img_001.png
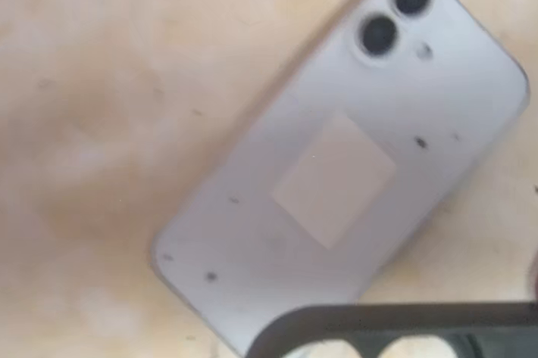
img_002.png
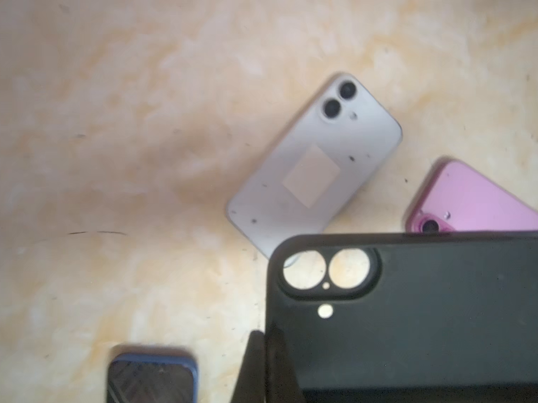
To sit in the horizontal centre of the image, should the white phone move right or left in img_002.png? left
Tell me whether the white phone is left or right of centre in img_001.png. right
